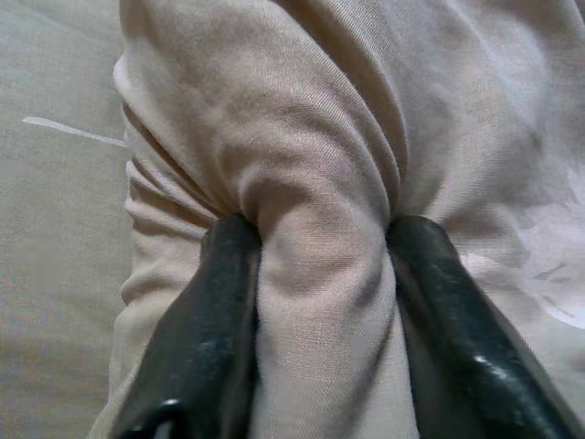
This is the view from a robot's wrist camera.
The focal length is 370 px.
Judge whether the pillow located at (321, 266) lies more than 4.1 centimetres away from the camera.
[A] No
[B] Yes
B
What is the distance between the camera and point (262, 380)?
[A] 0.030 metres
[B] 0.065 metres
B
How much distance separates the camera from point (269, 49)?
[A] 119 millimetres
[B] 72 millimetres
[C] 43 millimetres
B
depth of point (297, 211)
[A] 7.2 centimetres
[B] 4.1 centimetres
A
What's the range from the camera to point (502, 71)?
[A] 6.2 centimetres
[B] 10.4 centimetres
B
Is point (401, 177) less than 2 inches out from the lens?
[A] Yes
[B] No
B
